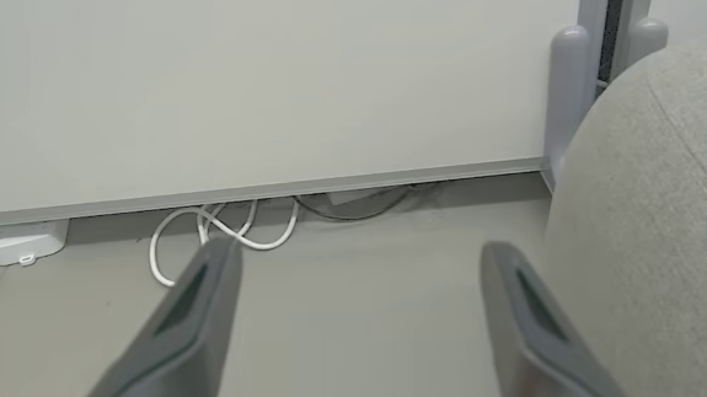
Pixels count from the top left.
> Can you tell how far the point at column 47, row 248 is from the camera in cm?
82.8
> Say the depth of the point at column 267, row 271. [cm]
75.0
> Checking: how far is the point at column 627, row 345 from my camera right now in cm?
28.2
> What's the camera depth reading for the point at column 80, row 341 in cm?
69.2
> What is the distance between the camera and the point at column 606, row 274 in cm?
31.4
